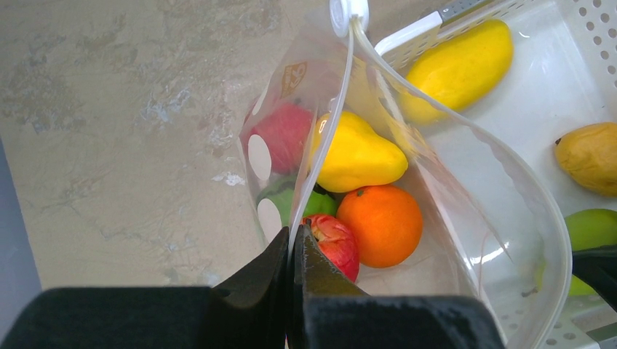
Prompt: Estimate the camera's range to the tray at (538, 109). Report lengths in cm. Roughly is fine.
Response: 31 centimetres

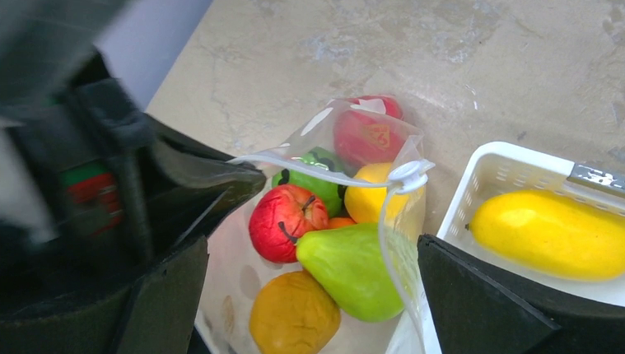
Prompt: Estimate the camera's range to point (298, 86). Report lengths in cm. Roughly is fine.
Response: 46 centimetres

